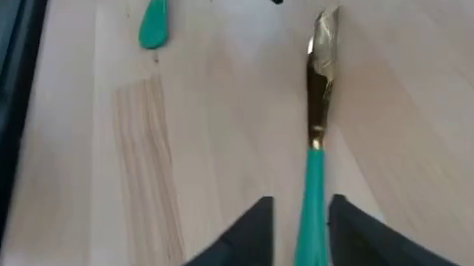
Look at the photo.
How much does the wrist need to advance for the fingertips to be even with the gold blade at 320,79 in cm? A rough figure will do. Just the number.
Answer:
8
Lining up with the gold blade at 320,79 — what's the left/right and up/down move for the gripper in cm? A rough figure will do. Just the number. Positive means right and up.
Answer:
1, 3
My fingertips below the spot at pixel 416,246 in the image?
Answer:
no
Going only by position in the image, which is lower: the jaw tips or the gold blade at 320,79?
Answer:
the jaw tips
